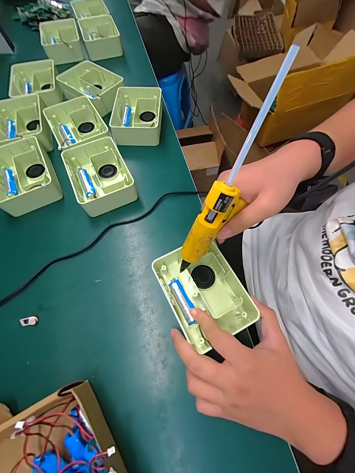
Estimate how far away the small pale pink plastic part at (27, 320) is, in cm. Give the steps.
Edge pixels: (19, 323), (38, 319)
Real size: about 3.0 cm
Apparent size = sqrt((38 - 19)^2 + (323 - 319)^2) = 19 px
Focal length: about 200 px
Distance from the camera = focal length * real size / apparent size = 200 * 3.0 / 19 = 31.6 cm
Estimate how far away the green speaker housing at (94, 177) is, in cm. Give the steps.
Edge pixels: (87, 142), (111, 210)
Real size: about 14.4 cm
Apparent size = sqrt((111 - 87)^2 + (210 - 142)^2) = 72 px
Distance from the camera = focal length * real size / apparent size = 200 * 14.4 / 72 = 40.0 cm
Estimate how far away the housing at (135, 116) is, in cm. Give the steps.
Edge pixels: (135, 86), (135, 146)
Real size: about 14.1 cm
Apparent size = 146 - 86 = 60 px
Distance from the camera = focal length * real size / apparent size = 200 * 14.1 / 60 = 47.0 cm
